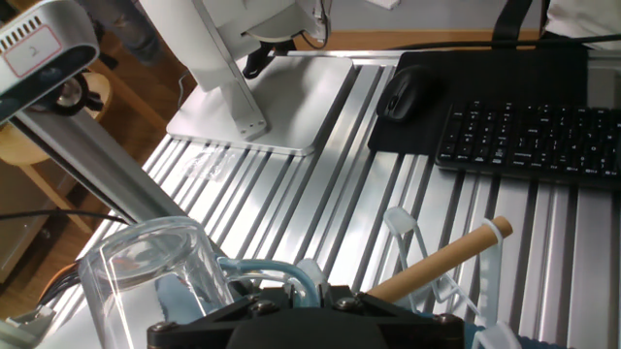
Using depth, how far is the keyboard at column 548, row 143 from the mouse at column 406, row 97?
A) 9.2 cm B) 18.6 cm C) 37.6 cm D) 4.6 cm
B
Is the mouse at column 406, row 97's width under 3 cm?
A) Yes B) No
B
What's the camera's distance to the keyboard at column 548, row 143?
A) 50.1 cm B) 79.9 cm
A
Please estimate the real-world length of the mouse at column 406, row 97, taking its longest visible dimension.
A) 9.8 cm B) 2.3 cm C) 4.7 cm D) 1.1 cm
A
